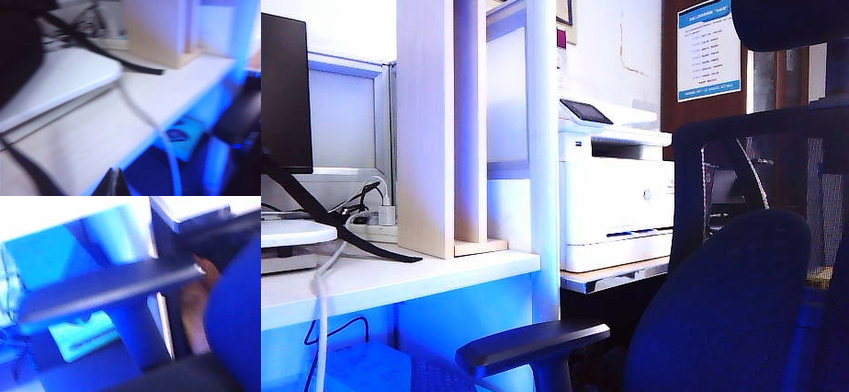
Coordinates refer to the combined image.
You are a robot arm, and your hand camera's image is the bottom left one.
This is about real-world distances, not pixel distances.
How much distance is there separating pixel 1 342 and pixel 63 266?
607 mm

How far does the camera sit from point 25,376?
1337 mm

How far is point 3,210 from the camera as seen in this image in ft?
1.85

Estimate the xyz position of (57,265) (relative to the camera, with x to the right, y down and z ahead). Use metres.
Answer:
(-0.165, -0.065, 0.926)

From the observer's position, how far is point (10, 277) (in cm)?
126.8

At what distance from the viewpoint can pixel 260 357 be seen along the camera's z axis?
1.589 feet

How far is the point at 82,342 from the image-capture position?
747mm

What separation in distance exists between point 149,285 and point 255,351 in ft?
0.54

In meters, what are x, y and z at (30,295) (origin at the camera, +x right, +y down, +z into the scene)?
(-0.134, 0.002, 0.549)

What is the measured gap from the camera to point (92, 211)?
1.875 feet

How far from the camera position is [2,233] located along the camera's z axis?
0.54m

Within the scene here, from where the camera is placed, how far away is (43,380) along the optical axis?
75.7 cm

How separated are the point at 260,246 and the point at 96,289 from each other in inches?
8.71

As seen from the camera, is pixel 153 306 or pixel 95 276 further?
pixel 153 306

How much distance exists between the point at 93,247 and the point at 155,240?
492 millimetres

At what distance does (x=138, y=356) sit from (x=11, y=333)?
0.87 m

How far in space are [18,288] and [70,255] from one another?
0.41 meters

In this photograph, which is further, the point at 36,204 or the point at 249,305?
the point at 36,204

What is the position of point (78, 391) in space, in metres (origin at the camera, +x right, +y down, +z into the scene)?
(-0.098, 0.184, 0.760)

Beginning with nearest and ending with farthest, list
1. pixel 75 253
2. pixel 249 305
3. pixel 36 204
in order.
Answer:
pixel 249 305
pixel 36 204
pixel 75 253

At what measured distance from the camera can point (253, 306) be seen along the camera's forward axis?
467 millimetres

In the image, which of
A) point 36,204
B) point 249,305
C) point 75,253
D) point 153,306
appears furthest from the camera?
point 75,253

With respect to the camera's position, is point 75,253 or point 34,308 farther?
point 75,253
